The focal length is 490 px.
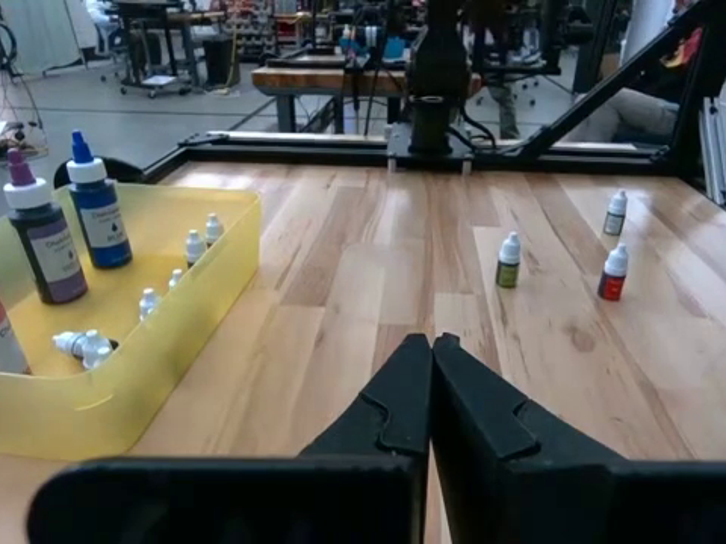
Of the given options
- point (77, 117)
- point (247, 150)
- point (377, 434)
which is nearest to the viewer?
point (377, 434)

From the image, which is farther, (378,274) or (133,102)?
(133,102)

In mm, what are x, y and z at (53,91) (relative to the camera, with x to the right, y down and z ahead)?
(-2858, -1673, 4686)

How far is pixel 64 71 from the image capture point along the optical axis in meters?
5.074

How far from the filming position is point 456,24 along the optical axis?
614mm

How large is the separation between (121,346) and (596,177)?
26.57 inches

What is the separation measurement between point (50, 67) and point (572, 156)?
17.357ft

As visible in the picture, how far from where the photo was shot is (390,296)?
413 millimetres

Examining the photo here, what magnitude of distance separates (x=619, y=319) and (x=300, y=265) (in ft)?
0.927

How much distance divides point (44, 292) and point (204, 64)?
5014mm

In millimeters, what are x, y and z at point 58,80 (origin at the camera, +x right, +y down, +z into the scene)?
(-3022, -1901, 5027)

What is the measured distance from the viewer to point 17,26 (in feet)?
14.276

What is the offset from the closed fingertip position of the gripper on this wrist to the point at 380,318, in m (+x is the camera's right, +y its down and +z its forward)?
(-0.002, 0.016, 0.277)

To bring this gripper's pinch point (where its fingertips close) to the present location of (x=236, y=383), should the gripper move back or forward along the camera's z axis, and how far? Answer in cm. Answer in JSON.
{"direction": "forward", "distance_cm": 21.5}

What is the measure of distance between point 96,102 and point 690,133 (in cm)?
476.4

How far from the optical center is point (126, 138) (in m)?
3.347

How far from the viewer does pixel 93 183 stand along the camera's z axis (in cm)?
42.7

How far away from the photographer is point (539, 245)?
0.503 meters

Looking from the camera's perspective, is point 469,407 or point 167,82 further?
point 167,82

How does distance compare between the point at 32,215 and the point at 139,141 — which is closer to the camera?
the point at 32,215

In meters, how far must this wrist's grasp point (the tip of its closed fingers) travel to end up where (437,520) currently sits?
0.159

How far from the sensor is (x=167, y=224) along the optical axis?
474 mm

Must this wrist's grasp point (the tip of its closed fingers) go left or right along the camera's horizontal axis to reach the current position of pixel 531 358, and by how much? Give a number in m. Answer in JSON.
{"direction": "right", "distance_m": 0.102}

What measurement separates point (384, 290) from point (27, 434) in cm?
26.1

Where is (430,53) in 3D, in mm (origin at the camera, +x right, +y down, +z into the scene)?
(89, -285, 637)

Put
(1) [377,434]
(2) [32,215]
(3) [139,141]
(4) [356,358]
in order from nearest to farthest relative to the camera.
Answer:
(1) [377,434]
(4) [356,358]
(2) [32,215]
(3) [139,141]

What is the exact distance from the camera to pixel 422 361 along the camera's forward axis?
0.289ft
